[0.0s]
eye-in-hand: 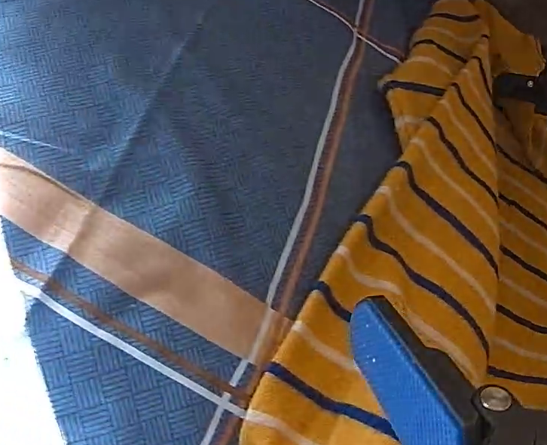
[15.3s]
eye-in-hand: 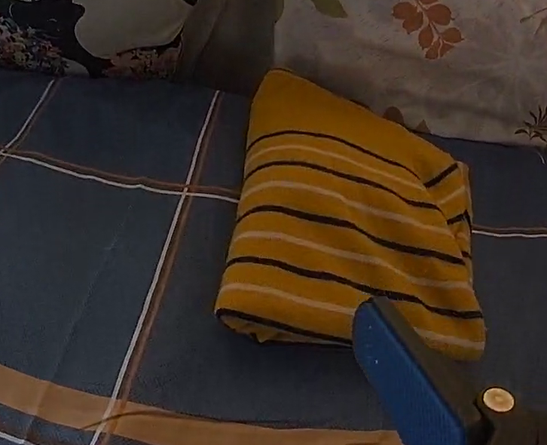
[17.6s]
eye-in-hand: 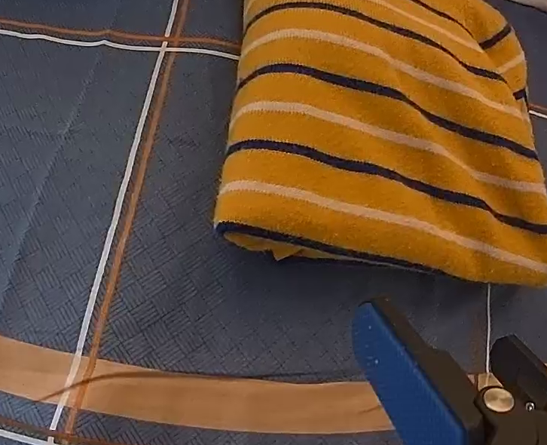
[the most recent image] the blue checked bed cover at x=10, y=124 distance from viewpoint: 229 mm
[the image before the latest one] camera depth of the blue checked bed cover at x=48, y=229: 340 mm
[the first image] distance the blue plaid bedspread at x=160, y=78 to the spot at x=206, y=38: 40 mm
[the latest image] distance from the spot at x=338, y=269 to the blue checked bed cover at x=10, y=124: 199 mm
